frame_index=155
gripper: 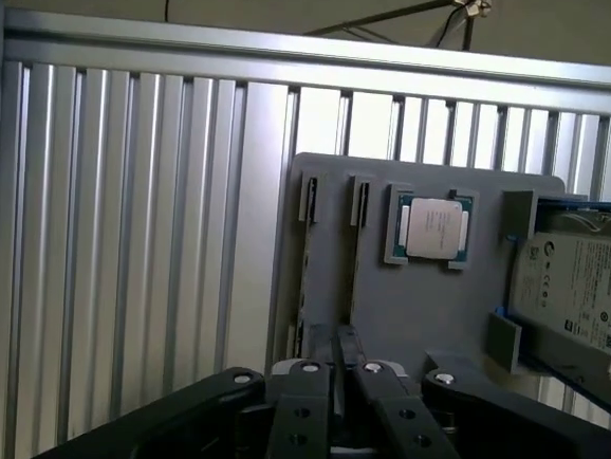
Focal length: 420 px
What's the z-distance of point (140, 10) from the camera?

50.2 in

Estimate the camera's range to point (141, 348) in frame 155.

12.9 in

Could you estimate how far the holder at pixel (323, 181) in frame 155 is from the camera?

11.8 in

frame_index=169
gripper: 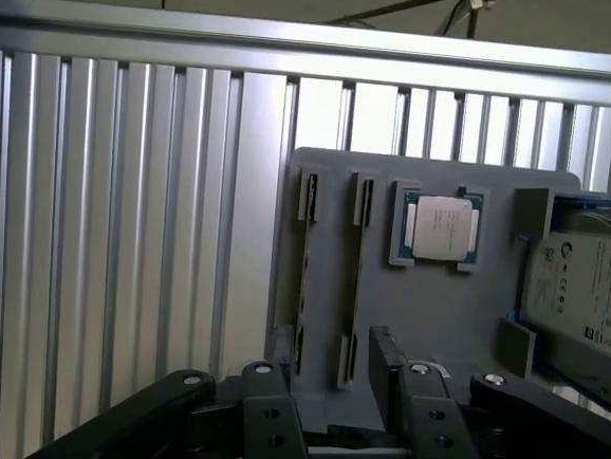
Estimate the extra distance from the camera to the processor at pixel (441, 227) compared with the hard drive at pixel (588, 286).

2.0 in

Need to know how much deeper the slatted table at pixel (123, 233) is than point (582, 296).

2.6 in

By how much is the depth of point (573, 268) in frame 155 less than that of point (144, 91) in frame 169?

2.0 in

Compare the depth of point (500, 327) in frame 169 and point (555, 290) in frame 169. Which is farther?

point (500, 327) in frame 169

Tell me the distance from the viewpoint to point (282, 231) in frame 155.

12.8 in

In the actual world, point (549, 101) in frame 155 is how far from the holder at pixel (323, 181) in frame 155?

7.5 in

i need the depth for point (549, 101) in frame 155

12.7 in

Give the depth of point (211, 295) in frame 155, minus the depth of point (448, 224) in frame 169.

1.7 in

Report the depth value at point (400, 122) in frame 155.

12.7 in

